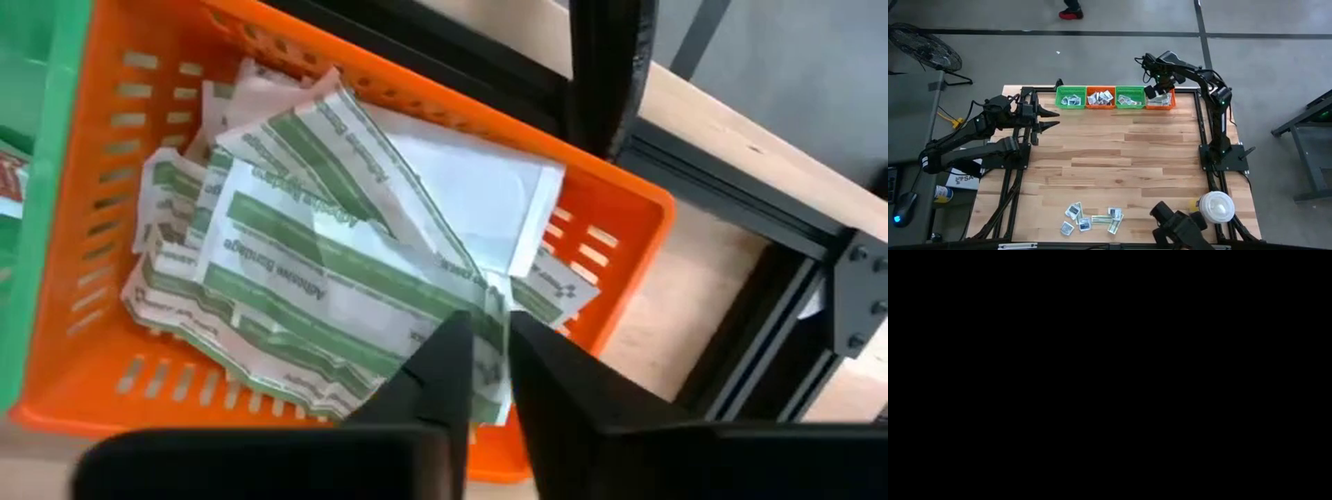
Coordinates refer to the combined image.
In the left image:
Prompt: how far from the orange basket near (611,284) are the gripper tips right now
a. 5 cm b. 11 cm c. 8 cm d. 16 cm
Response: a

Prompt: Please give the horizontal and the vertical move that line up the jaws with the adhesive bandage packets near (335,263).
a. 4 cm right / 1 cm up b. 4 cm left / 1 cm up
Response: b

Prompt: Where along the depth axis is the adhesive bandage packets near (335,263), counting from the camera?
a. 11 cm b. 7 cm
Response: a

